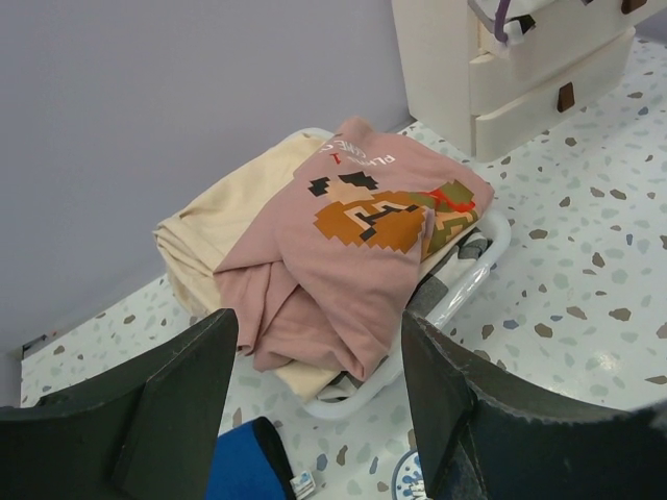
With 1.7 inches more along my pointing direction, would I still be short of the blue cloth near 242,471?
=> No
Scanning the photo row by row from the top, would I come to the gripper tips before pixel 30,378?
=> Yes
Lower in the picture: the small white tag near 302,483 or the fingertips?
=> The small white tag near 302,483
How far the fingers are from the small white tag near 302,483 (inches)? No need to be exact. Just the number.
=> 12
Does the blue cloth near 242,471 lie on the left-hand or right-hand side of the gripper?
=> left
